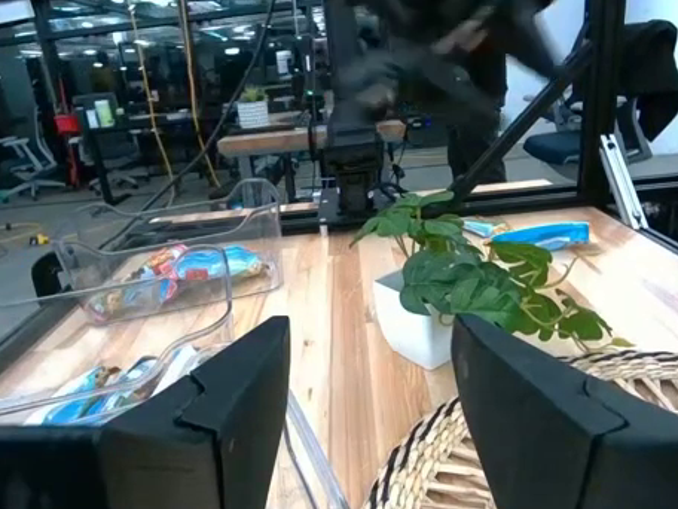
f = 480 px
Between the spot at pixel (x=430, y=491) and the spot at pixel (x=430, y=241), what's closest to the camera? spot at pixel (x=430, y=491)
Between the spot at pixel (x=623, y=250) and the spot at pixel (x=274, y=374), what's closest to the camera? spot at pixel (x=274, y=374)
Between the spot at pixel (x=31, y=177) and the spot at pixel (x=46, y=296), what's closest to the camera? spot at pixel (x=46, y=296)
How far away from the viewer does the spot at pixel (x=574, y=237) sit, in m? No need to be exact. 0.62
